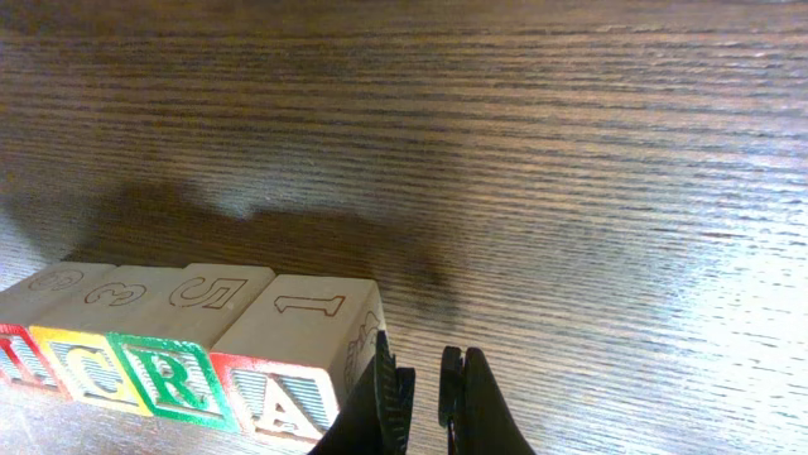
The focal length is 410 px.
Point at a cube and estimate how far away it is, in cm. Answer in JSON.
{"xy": [293, 353], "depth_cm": 8.6}
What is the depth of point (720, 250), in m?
0.08
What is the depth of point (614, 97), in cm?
7.2
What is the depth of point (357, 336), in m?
0.09
